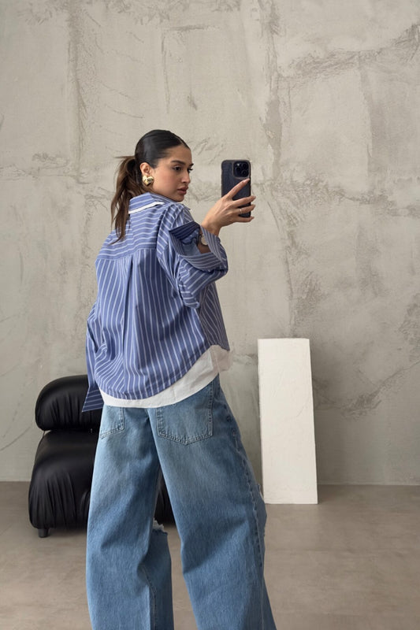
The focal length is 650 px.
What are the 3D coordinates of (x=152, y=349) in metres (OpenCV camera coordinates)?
(-0.14, 0.08, 1.60)

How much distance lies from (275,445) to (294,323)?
0.82 meters

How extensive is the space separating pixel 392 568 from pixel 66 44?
352 cm

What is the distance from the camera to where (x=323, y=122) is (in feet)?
13.3

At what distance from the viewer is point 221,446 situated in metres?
1.60

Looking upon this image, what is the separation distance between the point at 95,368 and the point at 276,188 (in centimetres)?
262

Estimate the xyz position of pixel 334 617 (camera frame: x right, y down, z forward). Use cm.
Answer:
(44, 108, 233)

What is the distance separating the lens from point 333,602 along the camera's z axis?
8.02 feet

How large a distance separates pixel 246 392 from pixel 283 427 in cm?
49

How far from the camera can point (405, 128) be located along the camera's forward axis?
13.2ft

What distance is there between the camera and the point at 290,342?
3.80 metres

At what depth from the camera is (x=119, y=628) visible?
5.54 ft

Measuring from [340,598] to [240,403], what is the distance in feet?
5.86

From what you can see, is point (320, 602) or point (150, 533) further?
point (320, 602)

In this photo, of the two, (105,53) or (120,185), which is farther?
(105,53)

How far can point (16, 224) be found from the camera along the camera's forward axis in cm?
419

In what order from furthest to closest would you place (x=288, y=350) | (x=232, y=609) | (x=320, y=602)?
1. (x=288, y=350)
2. (x=320, y=602)
3. (x=232, y=609)

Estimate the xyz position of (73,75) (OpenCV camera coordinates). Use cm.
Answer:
(-86, -151, 413)

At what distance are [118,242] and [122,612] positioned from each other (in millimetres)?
951

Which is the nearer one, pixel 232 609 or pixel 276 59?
pixel 232 609

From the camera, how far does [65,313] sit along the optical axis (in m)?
4.21

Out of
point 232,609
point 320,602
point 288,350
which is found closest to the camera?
point 232,609

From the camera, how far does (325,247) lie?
4086 millimetres
